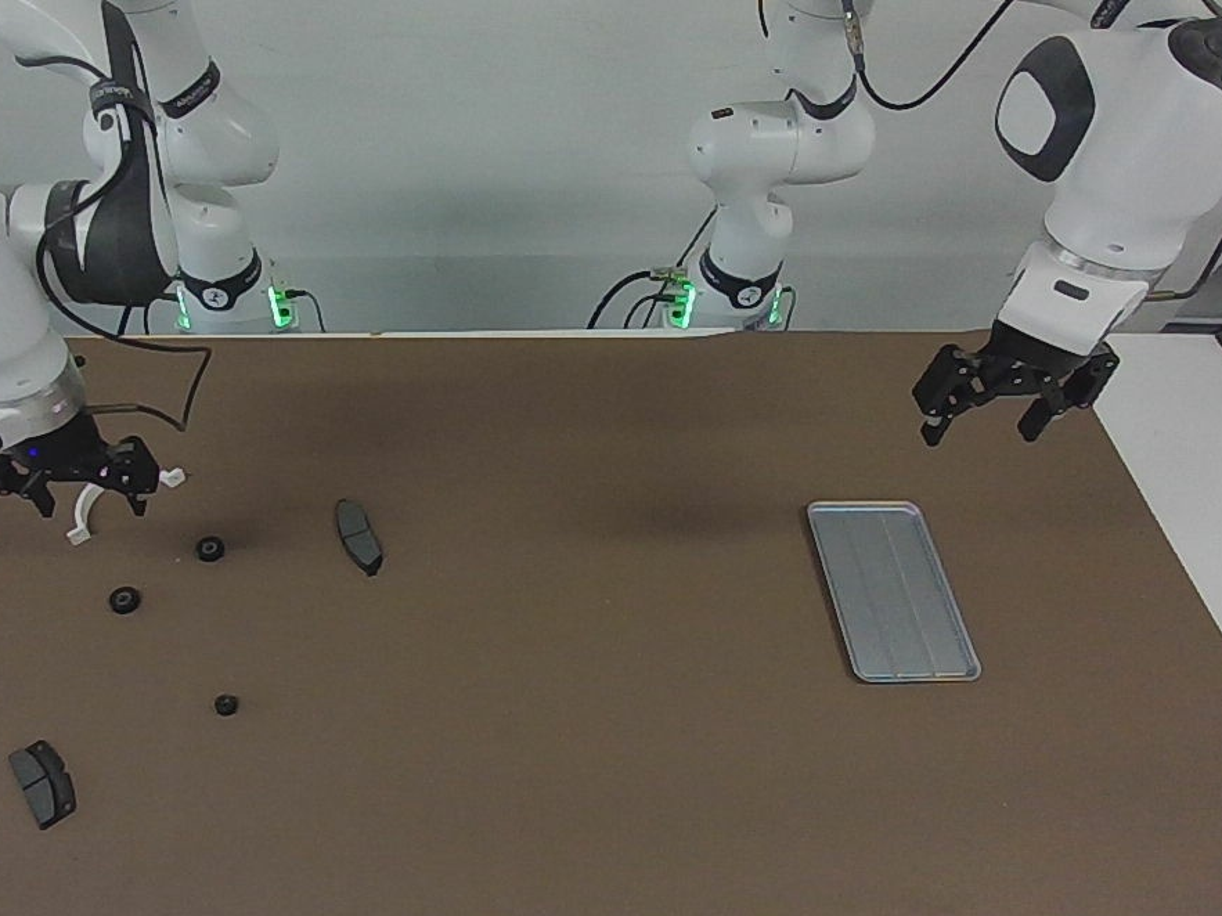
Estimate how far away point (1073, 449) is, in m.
1.141
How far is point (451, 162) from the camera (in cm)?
170.8
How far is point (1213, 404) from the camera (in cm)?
120.1
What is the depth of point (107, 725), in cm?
89.1
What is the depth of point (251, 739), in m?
0.885
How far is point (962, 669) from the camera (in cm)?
94.6
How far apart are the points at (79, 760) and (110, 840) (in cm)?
9.3
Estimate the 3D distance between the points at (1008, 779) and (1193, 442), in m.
0.627
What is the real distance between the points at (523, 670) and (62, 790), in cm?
48.4
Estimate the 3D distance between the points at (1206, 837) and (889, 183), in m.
1.399
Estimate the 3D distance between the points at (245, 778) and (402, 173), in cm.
128.9
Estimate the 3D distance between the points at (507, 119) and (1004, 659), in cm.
127.1
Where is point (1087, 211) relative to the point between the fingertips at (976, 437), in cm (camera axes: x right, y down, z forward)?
-3.4, -14.1, -19.1
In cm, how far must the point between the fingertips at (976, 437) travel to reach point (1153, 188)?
27.2
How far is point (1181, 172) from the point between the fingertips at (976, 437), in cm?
28.5
